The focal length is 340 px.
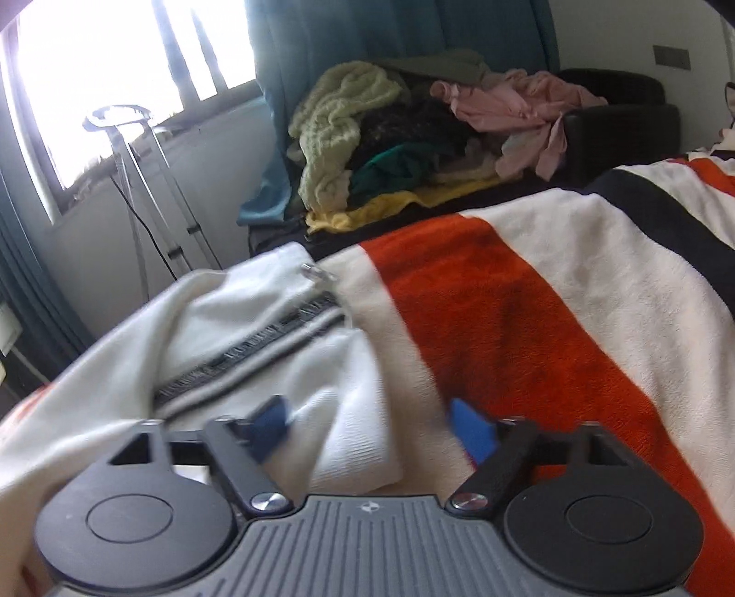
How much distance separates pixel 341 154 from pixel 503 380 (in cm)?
82.6

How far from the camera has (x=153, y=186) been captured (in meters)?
1.001

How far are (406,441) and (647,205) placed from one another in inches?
11.94

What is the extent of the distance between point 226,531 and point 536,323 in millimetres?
192

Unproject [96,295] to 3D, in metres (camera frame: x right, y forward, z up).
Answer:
(-1.188, 1.134, 0.116)

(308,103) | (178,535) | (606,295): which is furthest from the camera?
(308,103)

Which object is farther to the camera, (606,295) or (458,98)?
(458,98)

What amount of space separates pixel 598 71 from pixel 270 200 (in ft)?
4.878

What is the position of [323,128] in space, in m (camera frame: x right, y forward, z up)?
(-0.138, 0.858, 0.547)

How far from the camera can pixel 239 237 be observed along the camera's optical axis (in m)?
1.215

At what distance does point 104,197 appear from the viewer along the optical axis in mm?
980

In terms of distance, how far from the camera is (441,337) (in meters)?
0.202

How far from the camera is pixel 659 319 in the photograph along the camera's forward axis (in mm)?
164

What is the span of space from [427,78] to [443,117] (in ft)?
0.802

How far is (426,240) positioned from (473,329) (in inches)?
3.87

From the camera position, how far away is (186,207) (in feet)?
3.526

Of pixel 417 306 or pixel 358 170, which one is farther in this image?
pixel 358 170

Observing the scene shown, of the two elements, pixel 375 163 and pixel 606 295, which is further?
pixel 375 163

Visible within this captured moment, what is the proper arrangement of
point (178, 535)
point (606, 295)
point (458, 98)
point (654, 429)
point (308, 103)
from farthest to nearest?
point (308, 103), point (458, 98), point (606, 295), point (654, 429), point (178, 535)

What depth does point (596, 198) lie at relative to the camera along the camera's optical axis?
258 millimetres

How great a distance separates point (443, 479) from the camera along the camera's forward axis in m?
0.144

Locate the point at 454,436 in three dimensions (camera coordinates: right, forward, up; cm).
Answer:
(4.0, 15.9, -5.6)

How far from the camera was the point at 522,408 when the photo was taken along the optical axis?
0.158m
